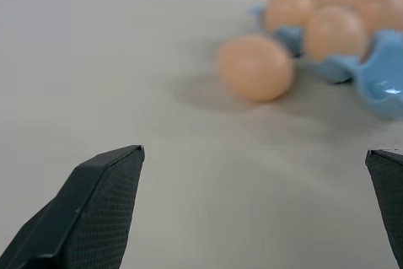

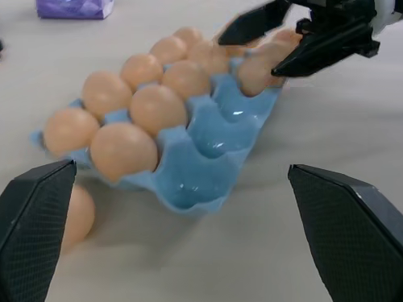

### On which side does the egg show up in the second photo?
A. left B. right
A

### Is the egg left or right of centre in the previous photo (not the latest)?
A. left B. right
B

